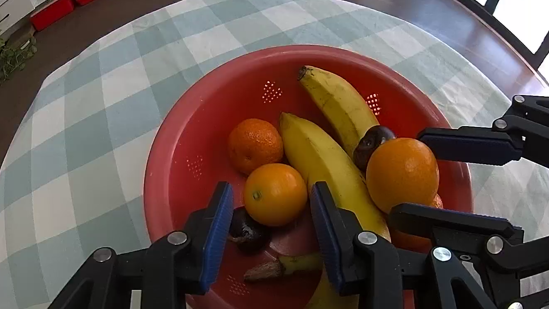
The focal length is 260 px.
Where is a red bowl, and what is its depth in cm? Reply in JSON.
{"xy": [259, 86], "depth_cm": 18.3}
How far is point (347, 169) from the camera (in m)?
0.14
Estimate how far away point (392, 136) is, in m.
0.14
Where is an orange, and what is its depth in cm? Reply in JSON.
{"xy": [275, 190], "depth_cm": 13.2}
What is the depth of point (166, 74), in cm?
24.4
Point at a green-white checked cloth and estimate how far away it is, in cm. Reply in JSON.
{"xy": [68, 194], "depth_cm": 16.4}
